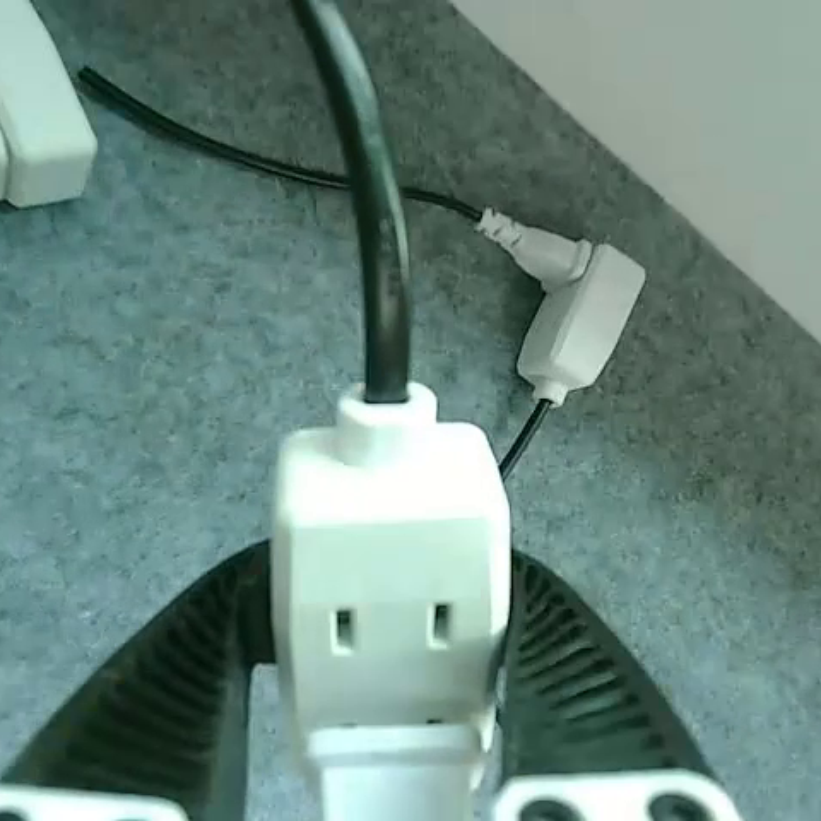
What's the end-to-end length of the plug at (582, 317)?
5.7 cm or so.
